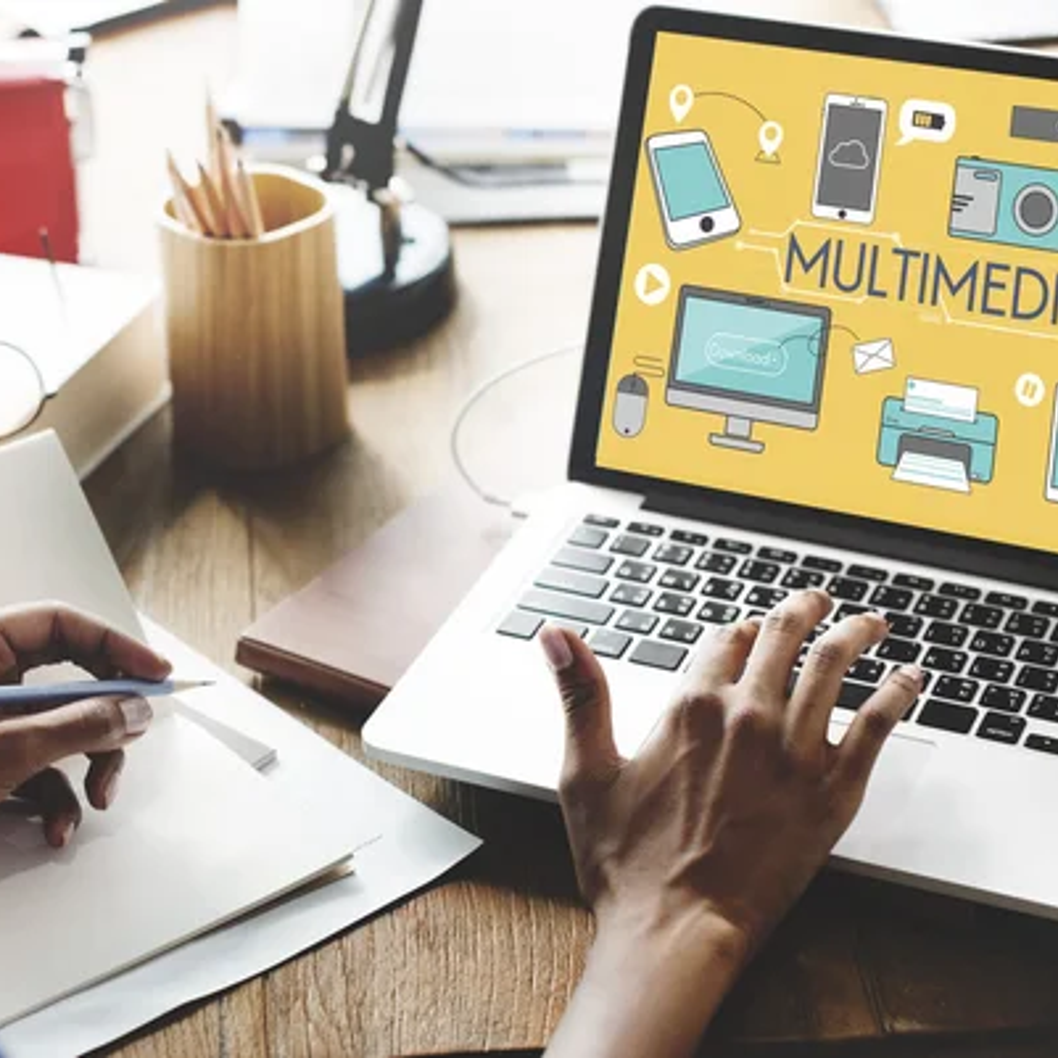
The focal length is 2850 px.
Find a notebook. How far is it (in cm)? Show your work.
Position in the image: (378, 602)
Edge pixels: (275, 679), (499, 510)
Apparent size = sqrt((499 - 275)^2 + (679 - 510)^2) = 281 px
Real size ≈ 11.5 cm
Depth = focal length * real size / apparent size = 2850 * 11.5 / 281 = 116.6 cm
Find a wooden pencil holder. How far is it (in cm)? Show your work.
Position in the image: (257, 333)
Edge pixels: (251, 468), (267, 167)
Apparent size = sqrt((267 - 251)^2 + (468 - 167)^2) = 301 px
Real size ≈ 13.3 cm
Depth = focal length * real size / apparent size = 2850 * 13.3 / 301 = 125.9 cm
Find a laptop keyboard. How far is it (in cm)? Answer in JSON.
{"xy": [924, 616], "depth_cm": 113.2}
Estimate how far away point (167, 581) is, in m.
1.211
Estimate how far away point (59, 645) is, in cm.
109.4
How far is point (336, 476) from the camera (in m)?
1.287
